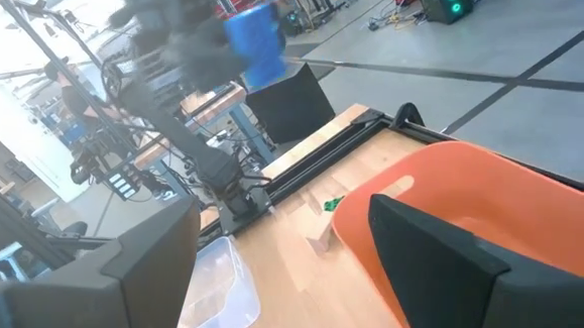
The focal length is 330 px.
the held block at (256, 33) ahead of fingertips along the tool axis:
22.8 centimetres
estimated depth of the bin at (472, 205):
39.3 centimetres
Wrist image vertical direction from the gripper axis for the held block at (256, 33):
up
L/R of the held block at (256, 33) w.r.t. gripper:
left
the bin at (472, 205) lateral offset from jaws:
24.9 centimetres to the right
